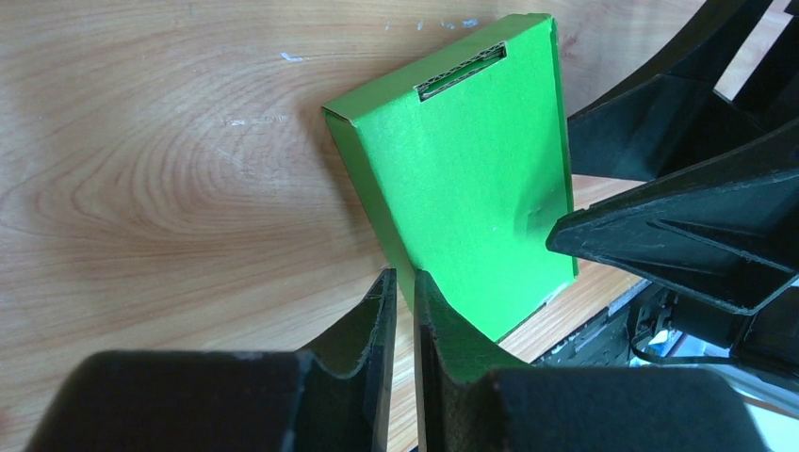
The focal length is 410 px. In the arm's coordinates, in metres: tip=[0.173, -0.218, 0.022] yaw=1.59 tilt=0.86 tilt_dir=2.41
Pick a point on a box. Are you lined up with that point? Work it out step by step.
Box: pixel (448, 131)
Where the gripper would land if lowered straight down: (371, 260)
Offset right in the picture ≈ 0.009 m
Offset up in the picture ≈ 0.053 m
Picture right, in the arm's axes = (cos(yaw), sin(yaw)) = (cos(1.59), sin(1.59)) = (-0.019, 1.000)
Picture up, in the arm's axes = (-sin(yaw), cos(yaw)) = (-1.000, -0.019)
Move = offset right × picture right + offset up × picture up = 0.009 × (-0.019, 1.000) + 0.053 × (-1.000, -0.019) = (-0.053, 0.008) m
Goal = tip + move = (0.173, -0.218) + (-0.053, 0.008) = (0.120, -0.210) m
Length of the move = √((-0.053)² + 0.008²) = 0.054 m
Lined up (within 0.02 m)? 0.054 ≥ 0.02, so no
